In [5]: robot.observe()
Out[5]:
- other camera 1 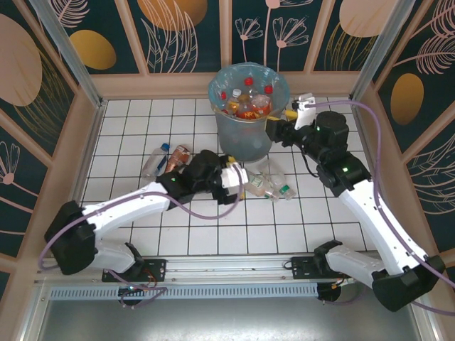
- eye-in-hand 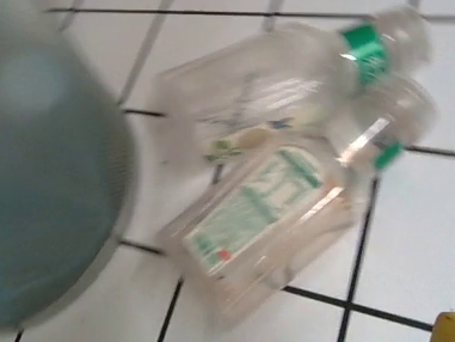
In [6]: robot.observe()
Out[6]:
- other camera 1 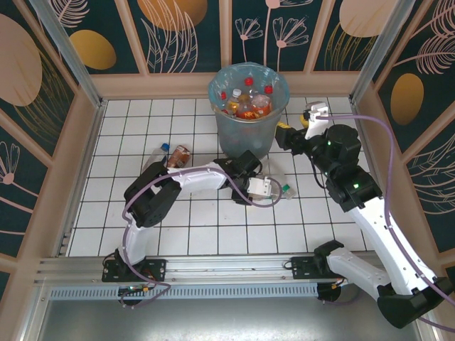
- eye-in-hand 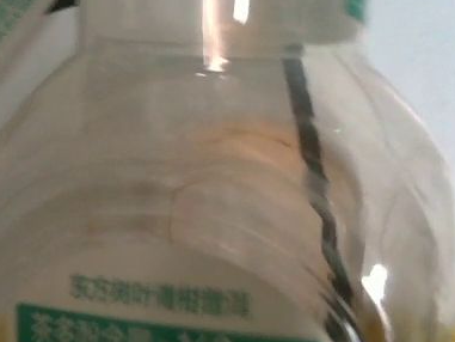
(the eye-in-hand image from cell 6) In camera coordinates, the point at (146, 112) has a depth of 10cm.
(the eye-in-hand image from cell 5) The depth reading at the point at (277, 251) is 24cm.
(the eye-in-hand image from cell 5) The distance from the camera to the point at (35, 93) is 23cm.
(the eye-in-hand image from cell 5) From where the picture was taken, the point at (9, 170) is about 22cm away.
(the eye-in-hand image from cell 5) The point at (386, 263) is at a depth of 27cm.
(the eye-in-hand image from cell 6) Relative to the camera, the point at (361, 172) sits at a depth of 9cm.
